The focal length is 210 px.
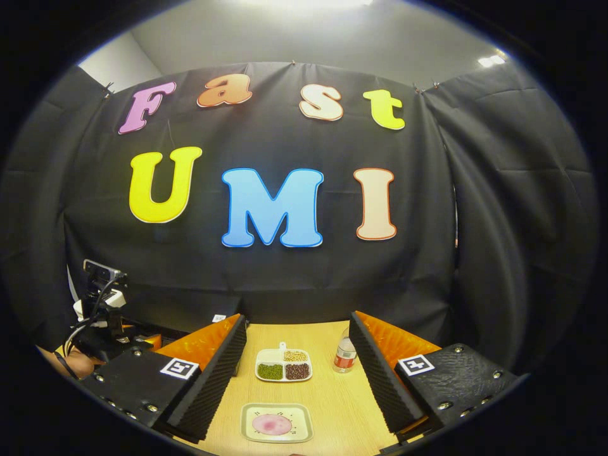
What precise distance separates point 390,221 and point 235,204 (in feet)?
1.907

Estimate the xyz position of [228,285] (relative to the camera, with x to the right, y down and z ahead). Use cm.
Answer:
(-27.1, 23.3, 66.5)

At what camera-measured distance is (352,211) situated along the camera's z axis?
72.3 cm

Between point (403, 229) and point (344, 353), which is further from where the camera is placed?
point (403, 229)

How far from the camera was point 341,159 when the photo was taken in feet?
2.326

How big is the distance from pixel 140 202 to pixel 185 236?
0.238m

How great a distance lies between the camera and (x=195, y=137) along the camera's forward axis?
1.988 feet

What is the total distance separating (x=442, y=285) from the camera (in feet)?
2.532

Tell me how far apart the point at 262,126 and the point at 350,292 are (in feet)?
2.589

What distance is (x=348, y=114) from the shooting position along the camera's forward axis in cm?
70.9

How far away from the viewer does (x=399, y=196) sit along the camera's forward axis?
0.750 metres

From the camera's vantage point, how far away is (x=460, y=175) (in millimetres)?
720

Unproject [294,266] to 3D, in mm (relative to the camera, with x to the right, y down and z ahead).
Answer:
(-32, 153, 699)

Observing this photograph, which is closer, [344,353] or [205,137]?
[344,353]

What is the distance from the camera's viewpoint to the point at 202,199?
24.82 inches

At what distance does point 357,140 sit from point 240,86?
0.560 m

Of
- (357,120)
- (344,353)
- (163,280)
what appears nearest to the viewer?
(344,353)

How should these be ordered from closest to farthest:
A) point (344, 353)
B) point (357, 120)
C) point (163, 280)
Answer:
1. point (344, 353)
2. point (163, 280)
3. point (357, 120)

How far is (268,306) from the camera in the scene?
693mm

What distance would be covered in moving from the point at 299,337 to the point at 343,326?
0.605 ft

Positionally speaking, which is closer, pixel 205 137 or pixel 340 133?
pixel 205 137

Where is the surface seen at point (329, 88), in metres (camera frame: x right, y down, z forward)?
(0.120, -0.704, 0.693)

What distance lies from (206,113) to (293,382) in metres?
1.057
